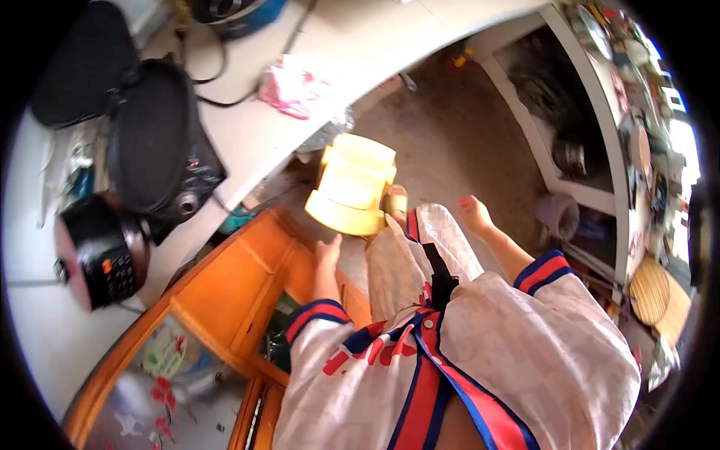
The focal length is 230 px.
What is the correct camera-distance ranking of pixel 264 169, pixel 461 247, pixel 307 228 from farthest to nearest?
1. pixel 307 228
2. pixel 461 247
3. pixel 264 169

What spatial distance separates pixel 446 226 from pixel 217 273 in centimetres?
66.8

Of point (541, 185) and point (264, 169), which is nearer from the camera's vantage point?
point (264, 169)

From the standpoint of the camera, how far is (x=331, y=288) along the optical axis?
48.3 cm

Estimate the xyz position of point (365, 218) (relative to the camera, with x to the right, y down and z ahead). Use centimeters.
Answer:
(3.8, -5.5, 80.6)

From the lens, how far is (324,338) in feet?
1.096

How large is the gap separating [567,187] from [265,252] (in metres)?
1.754

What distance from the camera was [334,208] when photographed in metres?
0.800

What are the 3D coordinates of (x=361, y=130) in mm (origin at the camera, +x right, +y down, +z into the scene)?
(38, -526, 1093)

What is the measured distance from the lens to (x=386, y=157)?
916 mm

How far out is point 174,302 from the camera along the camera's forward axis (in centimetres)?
34.9

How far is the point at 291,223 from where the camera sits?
1.076 metres

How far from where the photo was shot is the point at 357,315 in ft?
3.169

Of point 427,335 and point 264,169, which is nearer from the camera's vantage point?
point 427,335

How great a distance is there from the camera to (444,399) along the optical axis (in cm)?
17.2

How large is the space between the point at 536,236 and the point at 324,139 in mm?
1619

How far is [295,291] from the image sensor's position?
765mm

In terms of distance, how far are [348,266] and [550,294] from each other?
1116mm

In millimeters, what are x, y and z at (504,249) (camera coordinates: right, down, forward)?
(287, 29, 374)

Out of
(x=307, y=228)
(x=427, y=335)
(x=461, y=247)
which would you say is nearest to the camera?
(x=427, y=335)

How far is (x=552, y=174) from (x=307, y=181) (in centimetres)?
150.5

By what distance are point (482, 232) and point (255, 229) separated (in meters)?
0.737
